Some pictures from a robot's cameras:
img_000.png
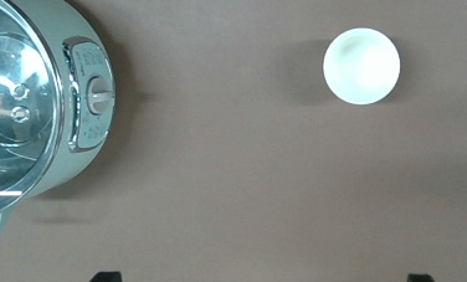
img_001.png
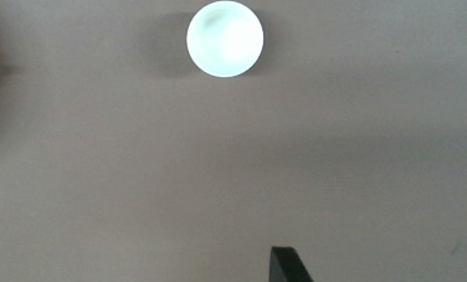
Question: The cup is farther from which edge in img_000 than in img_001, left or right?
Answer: left

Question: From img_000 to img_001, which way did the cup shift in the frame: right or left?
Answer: left

